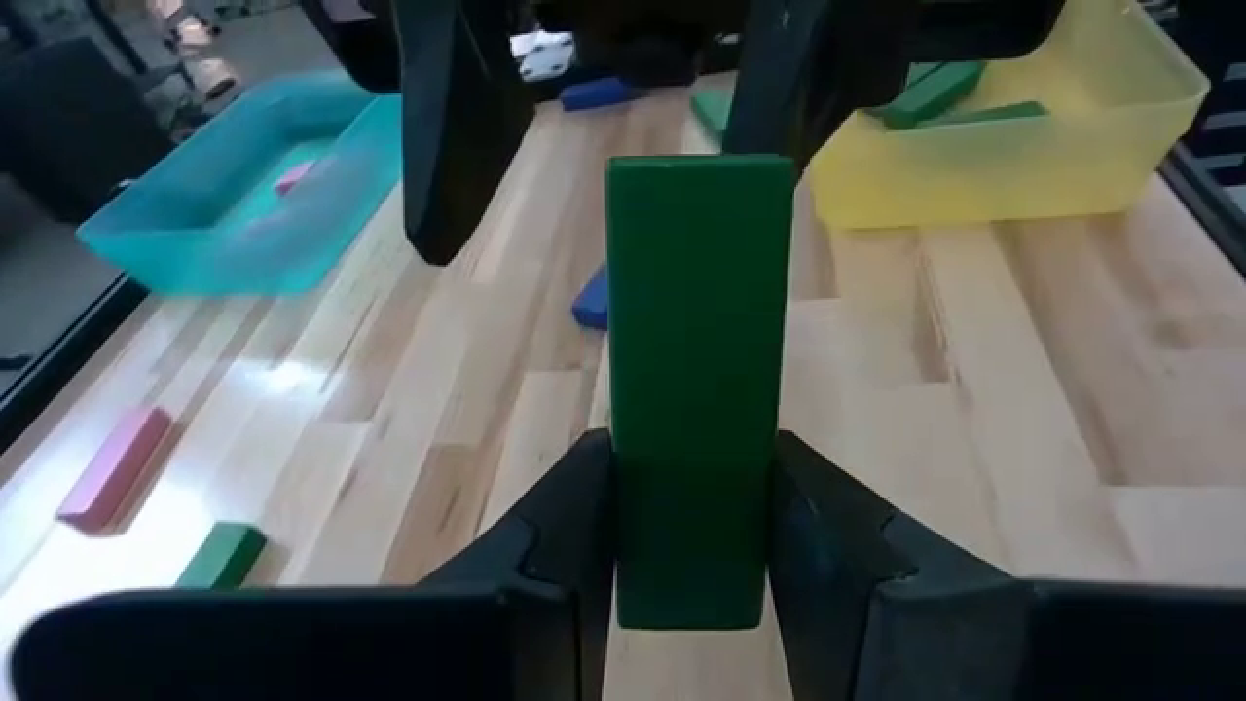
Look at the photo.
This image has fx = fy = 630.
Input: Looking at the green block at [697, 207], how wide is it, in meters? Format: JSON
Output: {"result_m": 0.024}
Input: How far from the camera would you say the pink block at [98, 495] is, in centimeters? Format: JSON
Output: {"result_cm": 35.0}
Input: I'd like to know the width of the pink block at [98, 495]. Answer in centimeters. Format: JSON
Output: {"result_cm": 2.8}
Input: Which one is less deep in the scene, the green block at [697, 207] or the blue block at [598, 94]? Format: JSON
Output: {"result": "green block"}
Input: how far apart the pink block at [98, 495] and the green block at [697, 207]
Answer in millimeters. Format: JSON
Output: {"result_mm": 418}
